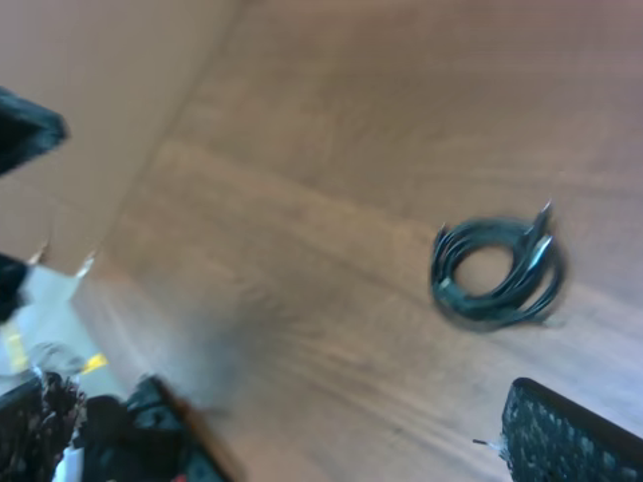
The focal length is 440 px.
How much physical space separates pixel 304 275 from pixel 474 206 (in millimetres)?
225

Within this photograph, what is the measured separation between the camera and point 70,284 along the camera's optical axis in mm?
1015

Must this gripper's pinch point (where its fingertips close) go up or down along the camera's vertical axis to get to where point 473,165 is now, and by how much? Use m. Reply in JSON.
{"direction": "up", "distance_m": 0.120}

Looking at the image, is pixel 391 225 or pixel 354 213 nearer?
pixel 391 225

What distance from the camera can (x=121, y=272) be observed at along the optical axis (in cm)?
84.7

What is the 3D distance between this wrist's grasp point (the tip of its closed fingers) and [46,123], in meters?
0.261

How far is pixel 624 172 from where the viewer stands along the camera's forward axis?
0.410 meters

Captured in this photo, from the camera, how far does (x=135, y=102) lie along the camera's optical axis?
0.909m

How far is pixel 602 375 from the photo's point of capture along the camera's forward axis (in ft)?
1.175

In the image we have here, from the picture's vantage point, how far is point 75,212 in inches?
35.09

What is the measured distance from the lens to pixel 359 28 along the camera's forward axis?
28.44 inches

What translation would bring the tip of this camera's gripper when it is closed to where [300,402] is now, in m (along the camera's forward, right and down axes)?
(0.405, -0.019, 0.151)

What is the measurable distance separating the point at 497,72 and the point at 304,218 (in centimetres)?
30.2

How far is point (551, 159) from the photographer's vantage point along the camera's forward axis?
17.84 inches

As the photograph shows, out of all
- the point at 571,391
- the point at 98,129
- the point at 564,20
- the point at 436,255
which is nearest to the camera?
the point at 571,391

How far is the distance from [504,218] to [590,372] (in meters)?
0.161

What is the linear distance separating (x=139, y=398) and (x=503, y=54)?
26.71 inches

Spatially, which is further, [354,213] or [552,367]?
[354,213]

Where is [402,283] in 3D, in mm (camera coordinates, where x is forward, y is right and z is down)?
(489, 89, 47)

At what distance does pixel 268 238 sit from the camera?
64.2 cm

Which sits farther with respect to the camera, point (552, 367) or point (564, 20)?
point (564, 20)

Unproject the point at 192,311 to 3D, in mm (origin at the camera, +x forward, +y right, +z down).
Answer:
(674, -204, 111)

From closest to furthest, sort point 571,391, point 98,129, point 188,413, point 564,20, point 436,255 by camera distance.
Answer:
point 571,391
point 436,255
point 564,20
point 188,413
point 98,129

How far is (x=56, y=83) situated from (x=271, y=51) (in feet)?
1.378

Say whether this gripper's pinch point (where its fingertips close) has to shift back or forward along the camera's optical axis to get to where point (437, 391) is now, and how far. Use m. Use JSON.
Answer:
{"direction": "forward", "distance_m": 0.328}

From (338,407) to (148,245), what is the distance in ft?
1.740

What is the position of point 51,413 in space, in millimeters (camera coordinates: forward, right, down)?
(83, -54, 34)
